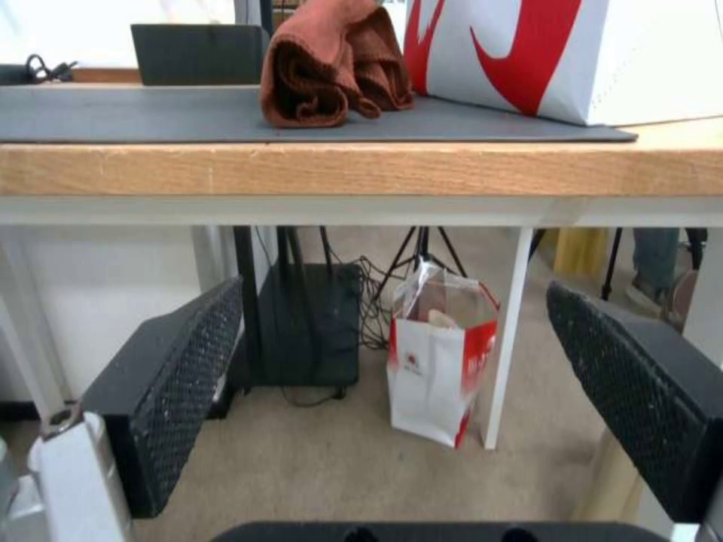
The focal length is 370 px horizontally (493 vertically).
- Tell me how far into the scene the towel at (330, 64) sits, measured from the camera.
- 247 millimeters.
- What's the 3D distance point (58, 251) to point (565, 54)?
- 1222 millimeters.
